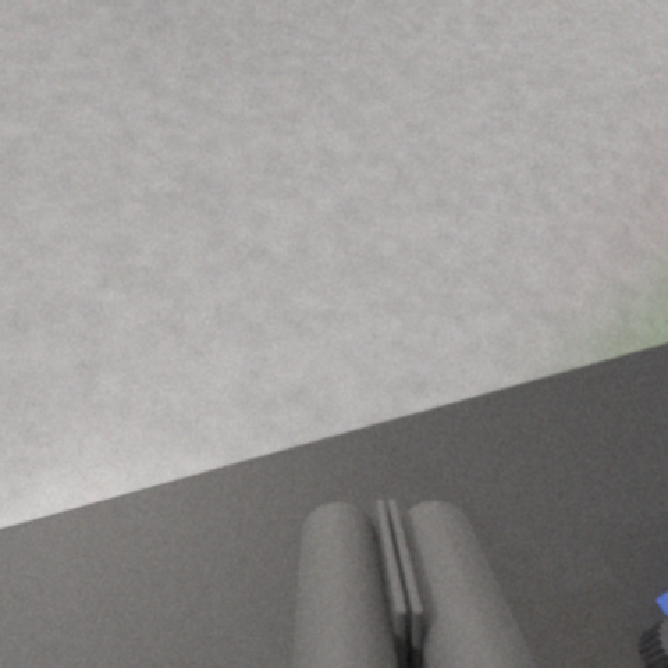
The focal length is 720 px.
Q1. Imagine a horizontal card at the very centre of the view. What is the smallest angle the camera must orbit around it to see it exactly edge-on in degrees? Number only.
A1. 48

